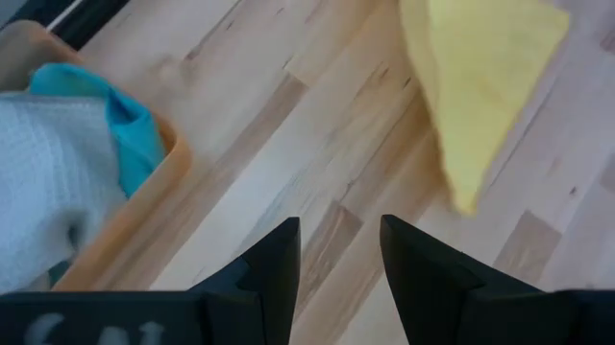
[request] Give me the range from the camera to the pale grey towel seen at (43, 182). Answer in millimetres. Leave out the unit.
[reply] 230
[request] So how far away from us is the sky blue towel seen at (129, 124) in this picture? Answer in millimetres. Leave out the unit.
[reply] 250
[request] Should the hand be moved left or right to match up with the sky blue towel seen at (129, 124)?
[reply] left
